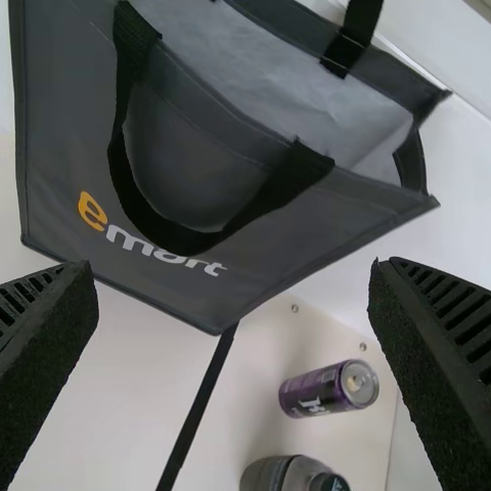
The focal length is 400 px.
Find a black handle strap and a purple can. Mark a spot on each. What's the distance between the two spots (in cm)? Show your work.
Black handle strap: pixel (350, 43), depth ≈ 30.3 cm
Purple can: pixel (346, 386), depth ≈ 46.1 cm
Gap across the image ≈ 31.7 cm
Depth gap = 46.1 − 30.3 = 15.8 cm
Straight-line distance = √(gap across the image² + depth gap²) = √(31.7² + 15.8²) = 35.4 cm
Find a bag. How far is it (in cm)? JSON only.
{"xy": [214, 159], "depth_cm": 24.2}
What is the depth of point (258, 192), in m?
0.244
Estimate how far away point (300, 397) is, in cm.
52.9
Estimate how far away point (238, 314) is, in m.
0.499
